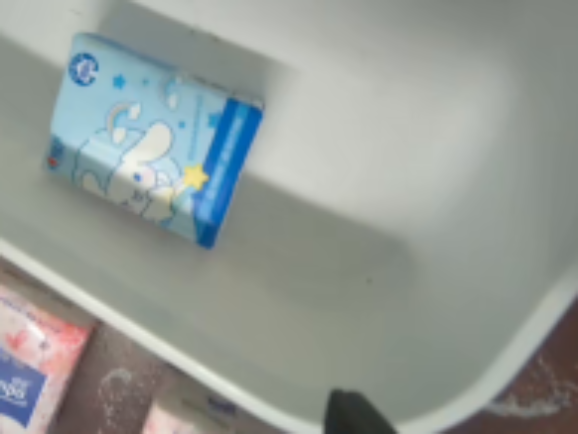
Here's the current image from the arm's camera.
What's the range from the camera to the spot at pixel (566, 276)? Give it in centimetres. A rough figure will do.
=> 15 centimetres
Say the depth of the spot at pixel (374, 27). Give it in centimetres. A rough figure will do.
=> 19 centimetres
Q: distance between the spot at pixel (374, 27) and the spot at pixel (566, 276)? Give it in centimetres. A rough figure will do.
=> 9 centimetres
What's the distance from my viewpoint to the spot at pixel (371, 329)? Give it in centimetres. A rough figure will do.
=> 19 centimetres
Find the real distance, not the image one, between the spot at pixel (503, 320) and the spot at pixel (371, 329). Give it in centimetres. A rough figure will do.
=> 4 centimetres
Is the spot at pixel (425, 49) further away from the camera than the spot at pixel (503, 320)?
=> Yep
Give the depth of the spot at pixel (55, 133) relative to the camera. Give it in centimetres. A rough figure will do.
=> 17 centimetres
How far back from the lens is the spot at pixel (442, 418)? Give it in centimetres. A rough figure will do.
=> 16 centimetres
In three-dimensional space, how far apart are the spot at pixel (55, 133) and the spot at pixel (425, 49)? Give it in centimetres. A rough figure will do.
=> 14 centimetres
